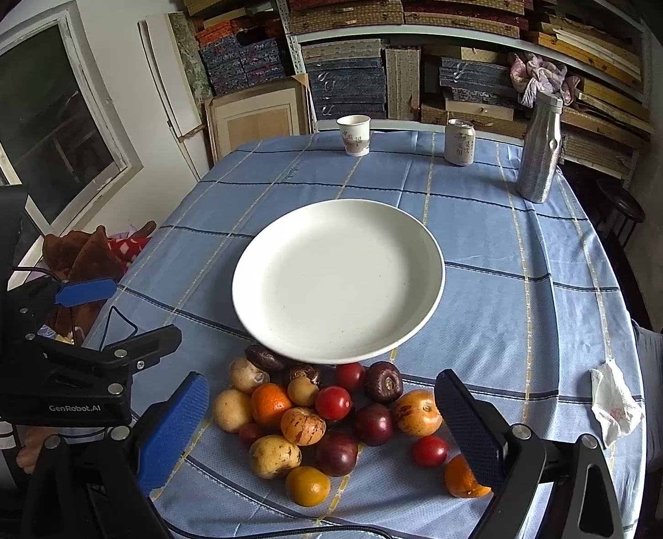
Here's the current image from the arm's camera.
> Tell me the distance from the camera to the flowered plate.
I can't spot any flowered plate.
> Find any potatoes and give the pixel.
275,456
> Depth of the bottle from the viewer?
I'd say 35.7 cm.
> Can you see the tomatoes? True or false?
true
